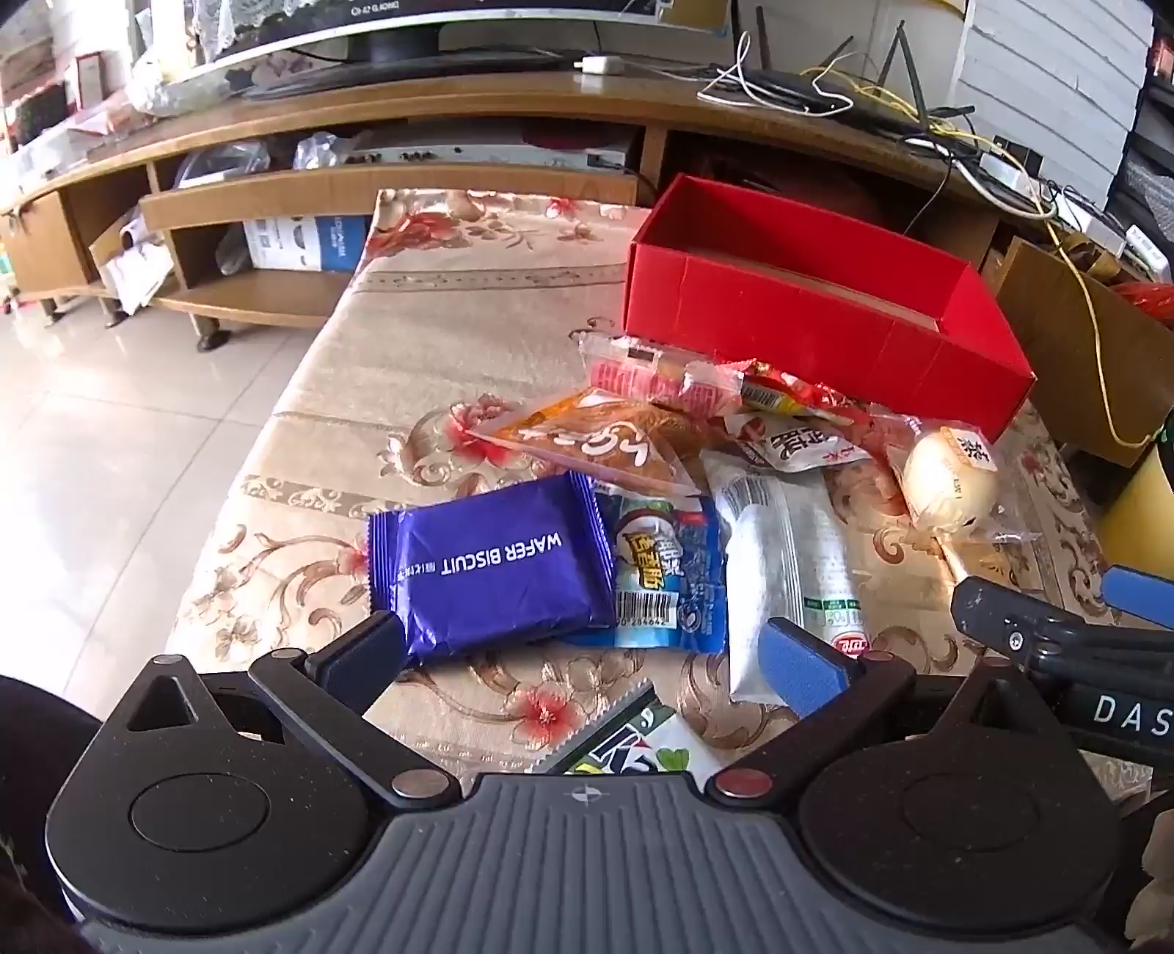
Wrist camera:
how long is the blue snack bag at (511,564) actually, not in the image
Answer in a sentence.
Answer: The estimated length of the blue snack bag at (511,564) is 0.103 m.
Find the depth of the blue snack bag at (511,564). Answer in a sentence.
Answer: The distance from the camera to the blue snack bag at (511,564) comes out to 0.219 m.
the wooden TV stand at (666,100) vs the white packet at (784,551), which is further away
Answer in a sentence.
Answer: Out of the wooden TV stand at (666,100) and the white packet at (784,551), the one further from the camera is the wooden TV stand.
